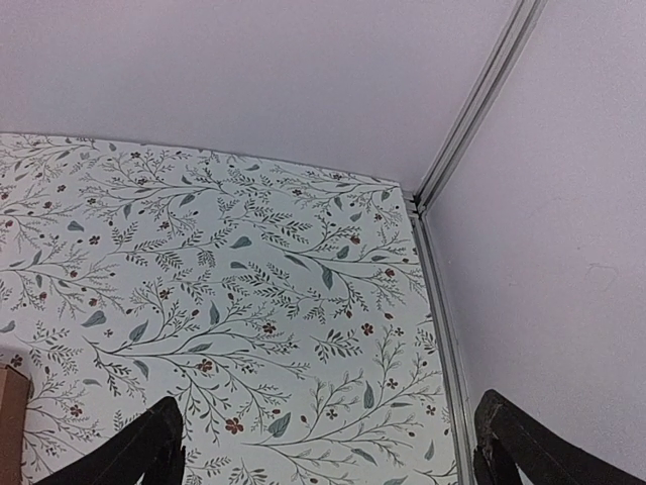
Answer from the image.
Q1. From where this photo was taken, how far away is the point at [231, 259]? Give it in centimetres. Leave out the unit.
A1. 46

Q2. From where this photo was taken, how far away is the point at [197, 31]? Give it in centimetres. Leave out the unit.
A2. 42

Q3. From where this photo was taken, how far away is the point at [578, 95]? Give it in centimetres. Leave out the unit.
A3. 31

